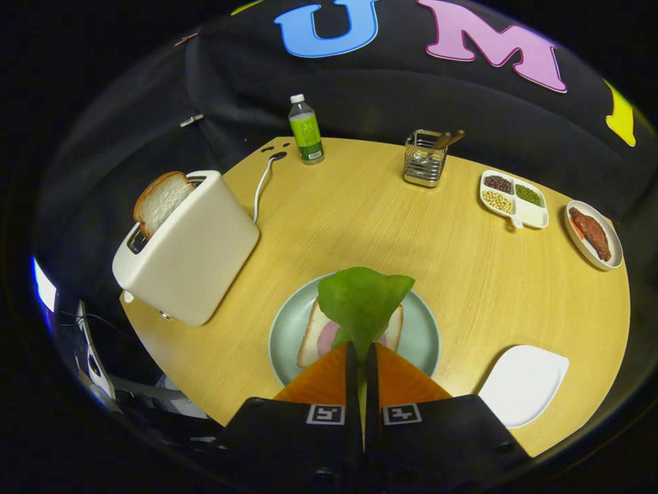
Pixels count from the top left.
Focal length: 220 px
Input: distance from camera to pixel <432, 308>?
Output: 0.267m
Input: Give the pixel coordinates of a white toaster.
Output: <191, 250>
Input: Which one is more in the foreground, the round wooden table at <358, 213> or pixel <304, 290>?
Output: Pixel <304, 290>
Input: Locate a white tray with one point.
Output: <524, 383>
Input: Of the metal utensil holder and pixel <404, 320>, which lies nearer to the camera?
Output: Pixel <404, 320>
